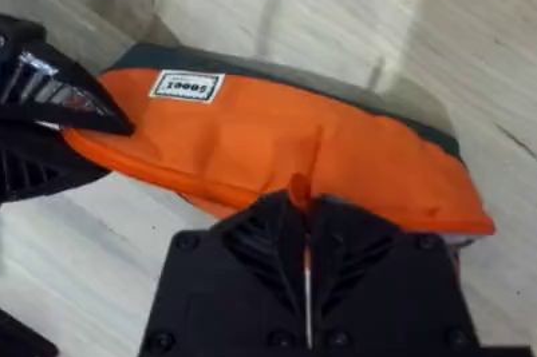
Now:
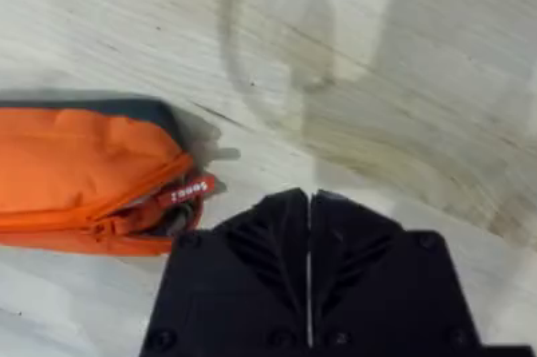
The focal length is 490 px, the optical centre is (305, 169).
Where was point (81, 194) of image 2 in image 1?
[435, 209]
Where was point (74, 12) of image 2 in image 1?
[408, 5]
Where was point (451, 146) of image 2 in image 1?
out of view
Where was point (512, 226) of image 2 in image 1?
out of view
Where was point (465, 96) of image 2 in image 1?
out of view
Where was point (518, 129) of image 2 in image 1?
out of view
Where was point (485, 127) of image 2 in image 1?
out of view
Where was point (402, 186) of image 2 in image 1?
out of view
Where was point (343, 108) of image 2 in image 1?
out of view
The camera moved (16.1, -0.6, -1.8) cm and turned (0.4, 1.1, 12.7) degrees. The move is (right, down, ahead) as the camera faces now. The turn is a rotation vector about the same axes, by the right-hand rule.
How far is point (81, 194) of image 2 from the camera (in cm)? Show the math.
Match in image 1: (435, 209)
Lens distortion: small
Corrected for the turn = (435, 209) rotated by (-0.4, -1.1, -12.7) degrees = (431, 184)
Parallax in x = 431 - 81 = 350 px
Pixels from centre = 431 - 305 = 126 px
Depth = (focal length * move right - pixels from centre * move ahead) / parallax = (490 * 16.1 - 126 * (-1.8)) / 350 = (7889 - (-226.8)) / 350 = 8115.8 / 350 = 23.2 cm
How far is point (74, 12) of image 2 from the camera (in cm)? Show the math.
Match in image 1: (408, 5)
Lens distortion: small
Corrected for the turn = (408, 5) rotated by (-0.4, -1.1, -12.7) degrees = (360, -8)
Parallax in x = 360 - 74 = 286 px
Pixels from centre = 360 - 305 = 55 px
Depth = (focal length * move right - pixels from centre * move ahead) / parallax = (490 * 16.1 - 55 * (-1.8)) / 286 = (7889 - (-99)) / 286 = 7988 / 286 = 27.9 cm
